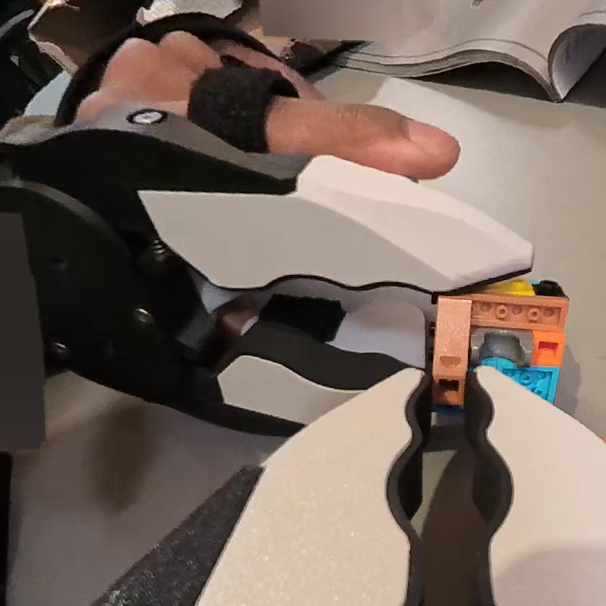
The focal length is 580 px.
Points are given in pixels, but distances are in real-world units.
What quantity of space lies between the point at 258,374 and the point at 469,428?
82 mm

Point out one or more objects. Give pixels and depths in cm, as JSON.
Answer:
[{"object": "build", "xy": [519, 337], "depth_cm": 13.5}]

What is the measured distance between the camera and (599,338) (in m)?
0.173

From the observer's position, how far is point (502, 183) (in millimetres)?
244

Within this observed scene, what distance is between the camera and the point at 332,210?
0.446 ft

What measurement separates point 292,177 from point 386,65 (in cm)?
24.3

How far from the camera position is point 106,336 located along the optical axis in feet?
0.627

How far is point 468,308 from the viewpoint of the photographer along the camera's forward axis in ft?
0.438

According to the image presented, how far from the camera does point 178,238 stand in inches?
6.30

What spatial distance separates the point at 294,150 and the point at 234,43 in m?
0.076

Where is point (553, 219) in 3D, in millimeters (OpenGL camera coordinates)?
(96, 33, -215)

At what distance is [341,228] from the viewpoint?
0.138 m

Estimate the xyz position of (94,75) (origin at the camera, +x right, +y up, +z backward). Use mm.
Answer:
(-58, 66, -214)

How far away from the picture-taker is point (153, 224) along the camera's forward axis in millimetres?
161
